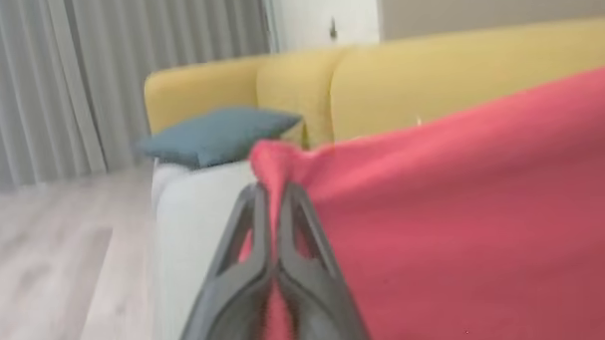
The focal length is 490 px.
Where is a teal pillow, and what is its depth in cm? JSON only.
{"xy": [216, 136], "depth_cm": 170.5}
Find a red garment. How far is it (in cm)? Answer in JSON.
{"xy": [581, 274], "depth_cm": 11.2}
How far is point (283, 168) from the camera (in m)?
0.106
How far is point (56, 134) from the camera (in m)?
3.541
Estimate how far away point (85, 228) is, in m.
2.334
